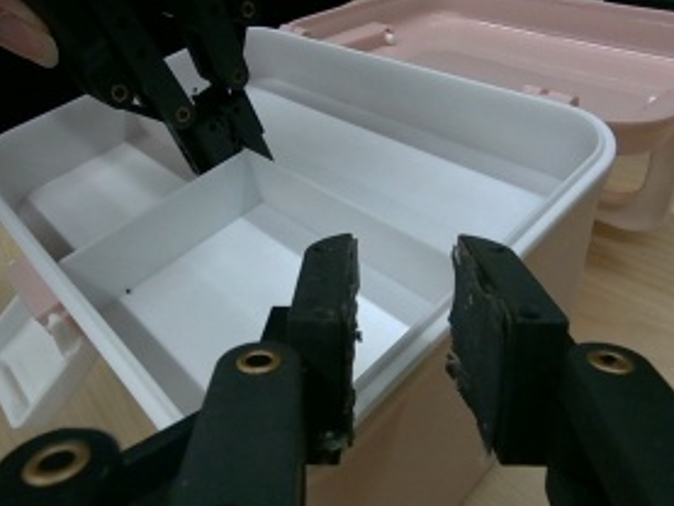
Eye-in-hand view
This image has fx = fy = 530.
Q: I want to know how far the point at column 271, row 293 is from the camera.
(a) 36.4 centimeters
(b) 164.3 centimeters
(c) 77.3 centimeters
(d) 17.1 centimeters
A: (d) 17.1 centimeters
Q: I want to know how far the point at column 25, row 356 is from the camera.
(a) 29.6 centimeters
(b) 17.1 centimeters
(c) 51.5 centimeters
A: (b) 17.1 centimeters
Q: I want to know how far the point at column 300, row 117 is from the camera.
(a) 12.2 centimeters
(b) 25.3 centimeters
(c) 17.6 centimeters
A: (b) 25.3 centimeters
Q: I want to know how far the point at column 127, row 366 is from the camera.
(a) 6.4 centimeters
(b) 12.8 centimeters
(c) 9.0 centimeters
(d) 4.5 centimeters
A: (b) 12.8 centimeters
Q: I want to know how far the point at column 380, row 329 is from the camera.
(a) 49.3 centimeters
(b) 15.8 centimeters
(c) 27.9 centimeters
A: (b) 15.8 centimeters
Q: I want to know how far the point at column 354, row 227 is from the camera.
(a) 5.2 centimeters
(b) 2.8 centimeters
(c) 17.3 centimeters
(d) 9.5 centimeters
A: (c) 17.3 centimeters
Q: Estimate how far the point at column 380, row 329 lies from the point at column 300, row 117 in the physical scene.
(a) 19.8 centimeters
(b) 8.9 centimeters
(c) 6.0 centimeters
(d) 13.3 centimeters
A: (d) 13.3 centimeters
